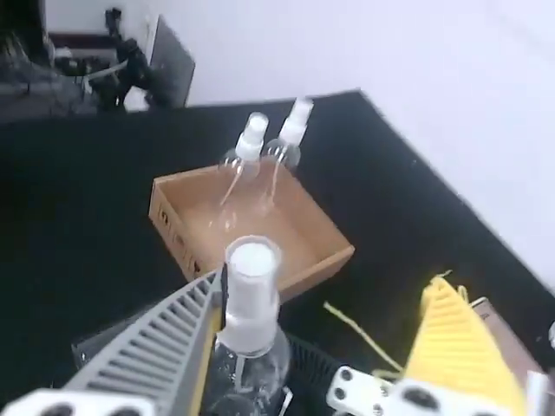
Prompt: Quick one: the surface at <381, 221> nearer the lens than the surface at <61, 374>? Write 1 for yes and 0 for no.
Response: 0

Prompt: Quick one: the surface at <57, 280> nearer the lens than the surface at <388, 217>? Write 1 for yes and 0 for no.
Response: 1

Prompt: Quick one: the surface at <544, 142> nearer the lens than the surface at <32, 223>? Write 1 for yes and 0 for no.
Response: 0

